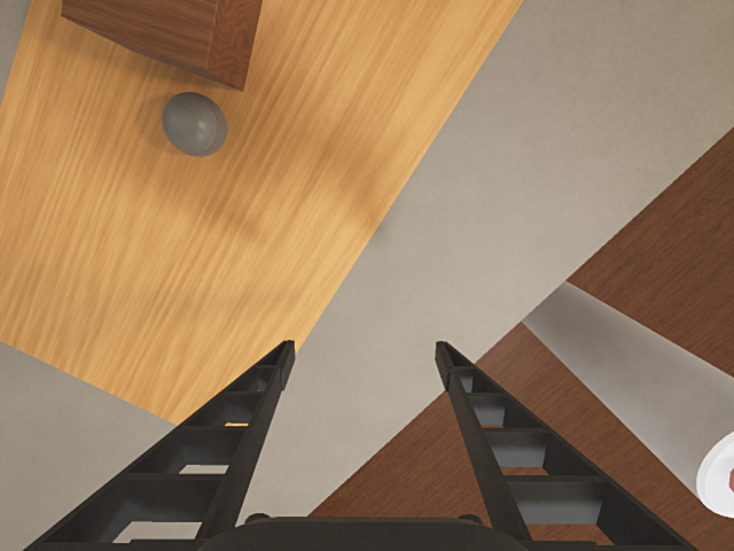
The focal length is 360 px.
[request] Is it a move to the right to line the TCP up with the ball located at x=194, y=124?
[reply] No.
[request] how much sideways and how much vertical for the gripper to target the spot at pixel x=293, y=5
No need to be exact.
[reply] 4 cm to the left and 15 cm up should do it.
[request] relative position of the spot at pixel x=6, y=99 wrt fingertips in gripper coords
No need to be exact.
[reply] Travel 20 cm to the left, 11 cm up and 8 cm forward.
